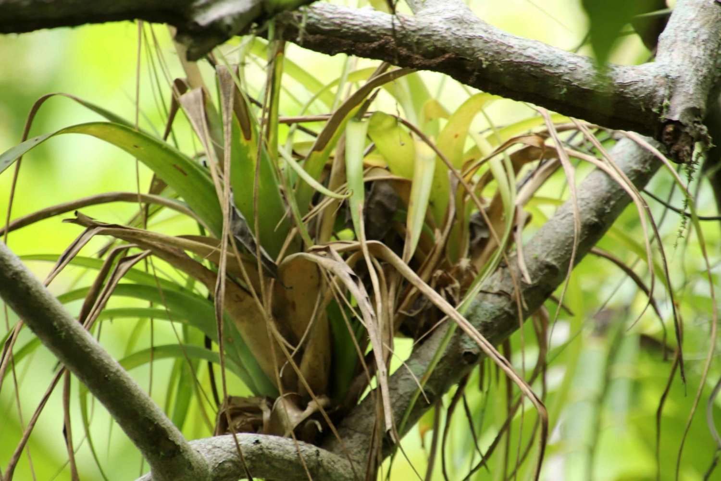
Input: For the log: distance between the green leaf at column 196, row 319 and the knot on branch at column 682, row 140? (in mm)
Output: ~602 millimeters
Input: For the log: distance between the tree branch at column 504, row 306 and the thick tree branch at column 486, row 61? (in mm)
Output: ~392 millimeters
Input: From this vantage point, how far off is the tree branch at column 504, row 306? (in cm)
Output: ~114.5 centimeters
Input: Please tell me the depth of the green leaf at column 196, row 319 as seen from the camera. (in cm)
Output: ~114.3 centimeters
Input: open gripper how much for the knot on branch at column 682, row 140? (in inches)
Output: ~1.7 inches
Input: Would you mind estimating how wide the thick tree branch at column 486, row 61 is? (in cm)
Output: ~5.6 centimeters
